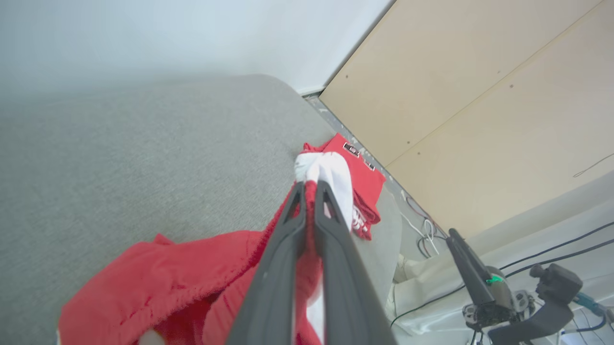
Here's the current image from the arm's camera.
(1) For this image, determine the depth of the surface at 547,91. I need it in millimetres.
Solution: 783 mm
(2) Along the viewing direction, how far away is the surface at 452,138 (millimetres)?
Solution: 1033 mm
(3) Range to the surface at 120,159 (millimetres)?
Solution: 260 mm
(4) Tell me if the surface at 91,196 is nearer to the camera than 90 mm. Write 1 for yes and 0 for no.
Solution: 0
(5) How far is the surface at 440,158 from where the picture was taken (millimetres)?
Solution: 1093 mm
(6) Say whether the surface at 355,107 sits closer to the lens than the surface at 130,119 does. Write 1 for yes and 0 for no.
Solution: 0
